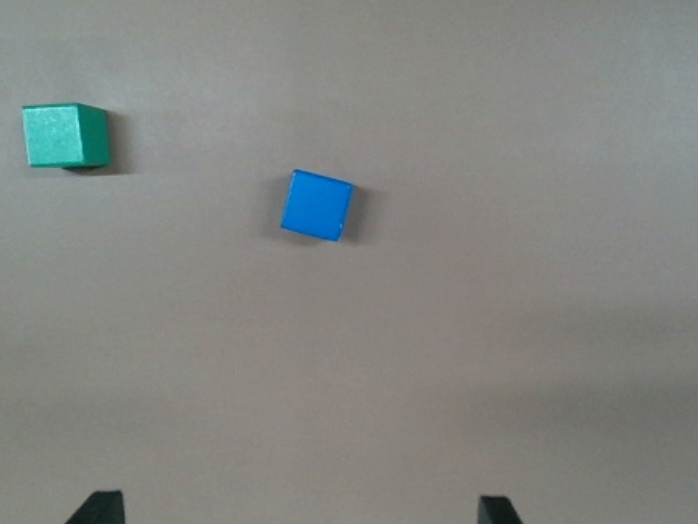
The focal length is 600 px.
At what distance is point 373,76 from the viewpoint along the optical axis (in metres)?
0.531

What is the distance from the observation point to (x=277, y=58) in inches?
20.98

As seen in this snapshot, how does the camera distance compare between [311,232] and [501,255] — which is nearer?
[311,232]

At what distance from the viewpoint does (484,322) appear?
21.77 inches

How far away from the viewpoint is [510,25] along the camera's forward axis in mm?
520

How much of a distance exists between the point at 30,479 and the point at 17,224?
0.848 ft

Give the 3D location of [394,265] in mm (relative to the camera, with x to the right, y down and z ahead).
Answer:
(41, 3, 550)

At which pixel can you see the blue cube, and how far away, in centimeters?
[316, 207], 48.2 centimeters

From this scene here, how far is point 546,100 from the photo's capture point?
0.526m

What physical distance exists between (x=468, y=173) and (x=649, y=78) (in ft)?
0.560

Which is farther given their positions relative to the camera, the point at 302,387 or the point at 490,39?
the point at 302,387

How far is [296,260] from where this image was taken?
55.4cm

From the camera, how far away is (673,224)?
0.533 meters

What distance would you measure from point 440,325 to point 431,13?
273 mm

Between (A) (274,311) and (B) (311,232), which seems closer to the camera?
(B) (311,232)

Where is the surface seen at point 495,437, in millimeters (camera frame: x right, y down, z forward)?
(139, 168, 566)

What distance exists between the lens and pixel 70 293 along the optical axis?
56.9cm

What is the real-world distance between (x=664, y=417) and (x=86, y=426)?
558 millimetres
